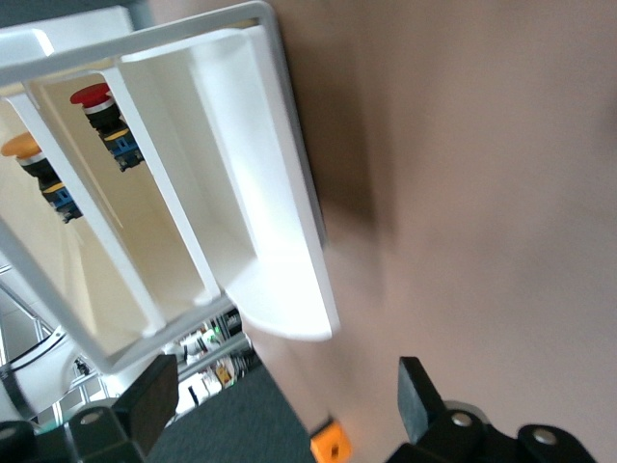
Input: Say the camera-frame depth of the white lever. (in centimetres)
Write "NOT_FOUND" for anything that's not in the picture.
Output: NOT_FOUND
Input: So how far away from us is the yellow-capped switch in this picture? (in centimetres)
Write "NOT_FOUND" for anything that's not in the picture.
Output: 33.6 cm.
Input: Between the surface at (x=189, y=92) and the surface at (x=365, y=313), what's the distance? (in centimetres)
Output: 34.0 cm.
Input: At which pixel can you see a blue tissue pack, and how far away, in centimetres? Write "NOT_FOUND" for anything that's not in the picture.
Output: NOT_FOUND
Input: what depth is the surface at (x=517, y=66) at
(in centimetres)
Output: 18.6 cm.
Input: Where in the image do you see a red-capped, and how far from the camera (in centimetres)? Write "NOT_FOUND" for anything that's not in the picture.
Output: (x=96, y=102), 32.8 cm
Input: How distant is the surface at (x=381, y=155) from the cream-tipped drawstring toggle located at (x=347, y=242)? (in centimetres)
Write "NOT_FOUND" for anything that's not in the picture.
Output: NOT_FOUND
